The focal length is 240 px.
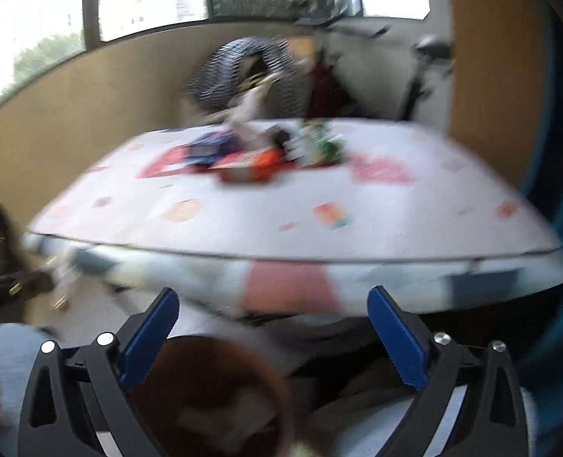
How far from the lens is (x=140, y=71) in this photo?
843mm

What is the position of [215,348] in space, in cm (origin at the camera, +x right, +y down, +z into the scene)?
(-9.7, 17.9, 31.0)

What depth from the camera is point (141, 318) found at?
0.260ft

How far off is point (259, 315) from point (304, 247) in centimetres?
7.7

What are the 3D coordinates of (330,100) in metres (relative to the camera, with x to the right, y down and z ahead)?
(0.268, -0.685, 1.117)

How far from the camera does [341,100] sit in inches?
43.22

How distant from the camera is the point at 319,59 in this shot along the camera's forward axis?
3.434ft

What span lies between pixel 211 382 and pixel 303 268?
34.3 cm

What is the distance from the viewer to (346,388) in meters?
0.467

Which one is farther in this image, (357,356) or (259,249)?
(357,356)

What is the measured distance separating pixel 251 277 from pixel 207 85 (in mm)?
1043

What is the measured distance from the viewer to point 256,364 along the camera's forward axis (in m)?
0.283

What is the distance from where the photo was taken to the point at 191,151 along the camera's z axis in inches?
14.99

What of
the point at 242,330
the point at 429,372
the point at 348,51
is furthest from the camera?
the point at 348,51

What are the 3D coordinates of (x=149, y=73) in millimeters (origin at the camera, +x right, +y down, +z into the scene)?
(-673, -797, 879)

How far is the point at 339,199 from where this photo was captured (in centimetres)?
28.6

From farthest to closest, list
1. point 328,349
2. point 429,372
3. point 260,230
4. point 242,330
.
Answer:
point 242,330
point 328,349
point 260,230
point 429,372

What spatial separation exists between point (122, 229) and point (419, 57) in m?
1.123

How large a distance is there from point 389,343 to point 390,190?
10.07 inches

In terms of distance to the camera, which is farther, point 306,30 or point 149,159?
point 306,30

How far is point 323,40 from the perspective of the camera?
970 mm

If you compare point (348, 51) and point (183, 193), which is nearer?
point (183, 193)

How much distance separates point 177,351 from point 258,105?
30.23 inches
